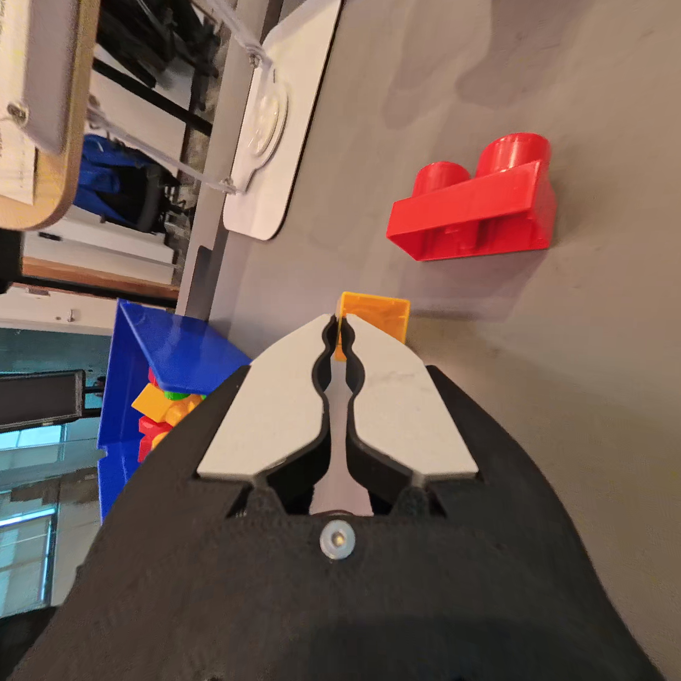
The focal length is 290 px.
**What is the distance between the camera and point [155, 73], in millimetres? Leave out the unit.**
3260

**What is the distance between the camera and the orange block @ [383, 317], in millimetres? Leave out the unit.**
137

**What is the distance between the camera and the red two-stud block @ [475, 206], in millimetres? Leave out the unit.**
112

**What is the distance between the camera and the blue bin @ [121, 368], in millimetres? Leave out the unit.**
382

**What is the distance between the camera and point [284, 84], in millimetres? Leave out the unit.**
290

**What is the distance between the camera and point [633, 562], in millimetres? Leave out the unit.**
95

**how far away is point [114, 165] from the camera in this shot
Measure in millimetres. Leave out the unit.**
2239

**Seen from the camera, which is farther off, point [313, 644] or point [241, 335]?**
point [241, 335]

